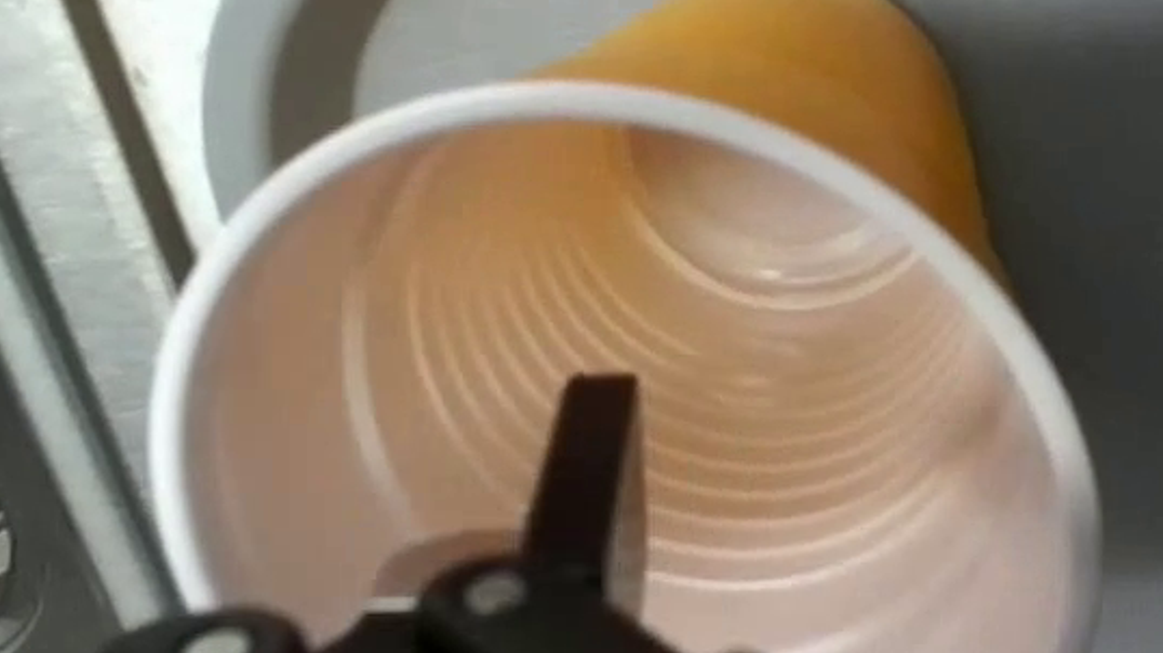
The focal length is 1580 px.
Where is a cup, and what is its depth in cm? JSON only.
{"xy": [675, 210], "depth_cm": 25.2}
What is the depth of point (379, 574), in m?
0.180
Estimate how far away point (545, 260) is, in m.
0.220
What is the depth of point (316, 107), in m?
0.261
